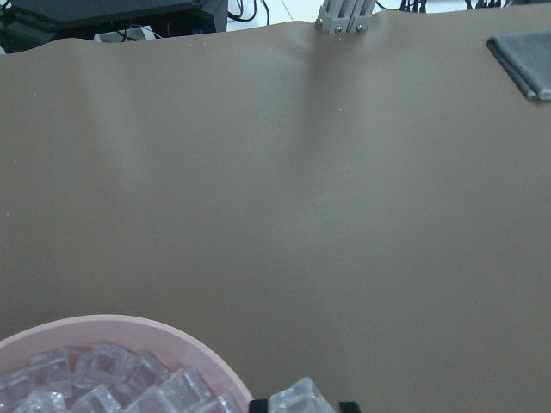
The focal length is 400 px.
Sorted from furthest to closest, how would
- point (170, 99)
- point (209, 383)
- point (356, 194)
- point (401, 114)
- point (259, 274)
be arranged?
point (401, 114), point (170, 99), point (356, 194), point (259, 274), point (209, 383)

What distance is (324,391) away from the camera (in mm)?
314

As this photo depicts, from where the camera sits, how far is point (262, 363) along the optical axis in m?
0.318

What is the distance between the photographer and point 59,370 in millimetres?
239

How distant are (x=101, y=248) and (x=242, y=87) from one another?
23.9cm

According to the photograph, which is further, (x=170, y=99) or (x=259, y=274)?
(x=170, y=99)

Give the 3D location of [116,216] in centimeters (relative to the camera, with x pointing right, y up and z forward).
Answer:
(-14.4, -0.7, 36.3)

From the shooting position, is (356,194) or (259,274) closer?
(259,274)

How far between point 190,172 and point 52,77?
19.3 centimetres

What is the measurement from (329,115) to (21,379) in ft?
1.226

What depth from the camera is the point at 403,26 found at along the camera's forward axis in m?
0.568

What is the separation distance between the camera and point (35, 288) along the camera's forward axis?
321 mm

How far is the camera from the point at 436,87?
0.513m

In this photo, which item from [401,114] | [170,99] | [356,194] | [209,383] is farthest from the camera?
[401,114]

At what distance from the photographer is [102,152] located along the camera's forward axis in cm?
39.4

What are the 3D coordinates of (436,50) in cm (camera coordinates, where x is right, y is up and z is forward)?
(22.0, 21.8, 55.0)

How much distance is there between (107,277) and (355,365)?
217mm

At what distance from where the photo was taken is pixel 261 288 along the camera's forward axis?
1.144 ft

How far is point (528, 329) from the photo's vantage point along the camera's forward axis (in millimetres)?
363

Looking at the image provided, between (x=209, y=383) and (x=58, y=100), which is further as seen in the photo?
(x=58, y=100)

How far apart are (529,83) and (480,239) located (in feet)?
0.898

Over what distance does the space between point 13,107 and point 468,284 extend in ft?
1.585

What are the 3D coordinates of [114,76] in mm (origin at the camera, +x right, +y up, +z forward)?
(-180, 148, 446)
